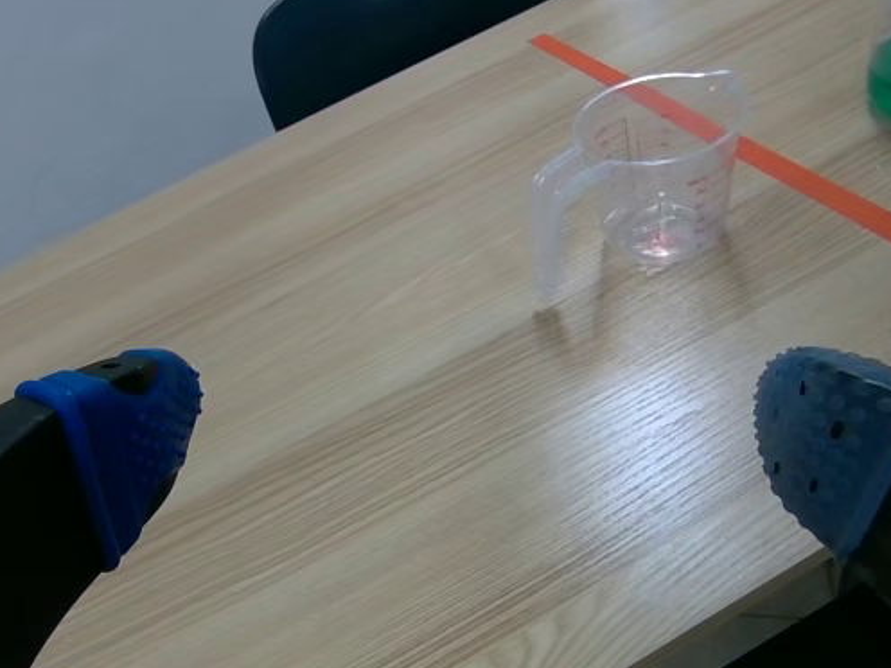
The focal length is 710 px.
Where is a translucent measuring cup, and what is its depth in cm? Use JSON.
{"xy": [635, 148], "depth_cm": 44.1}
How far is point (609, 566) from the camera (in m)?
0.31
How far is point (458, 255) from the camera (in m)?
0.49
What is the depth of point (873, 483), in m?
0.09
